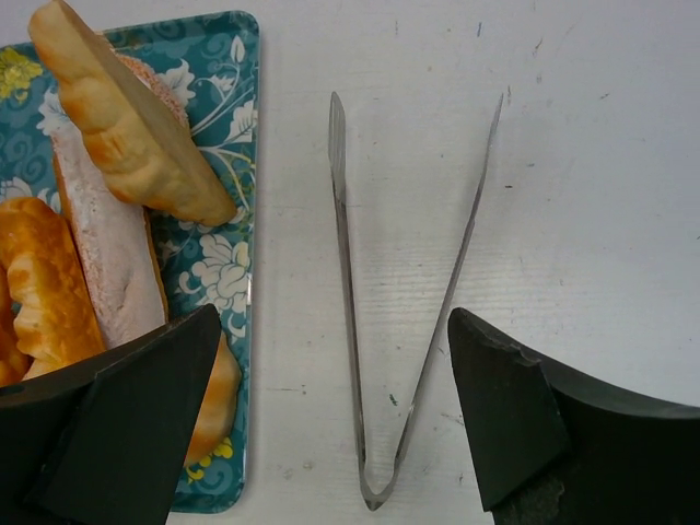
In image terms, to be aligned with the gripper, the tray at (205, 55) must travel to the right.
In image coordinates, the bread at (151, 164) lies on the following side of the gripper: left.
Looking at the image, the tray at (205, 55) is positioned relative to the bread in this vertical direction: up.
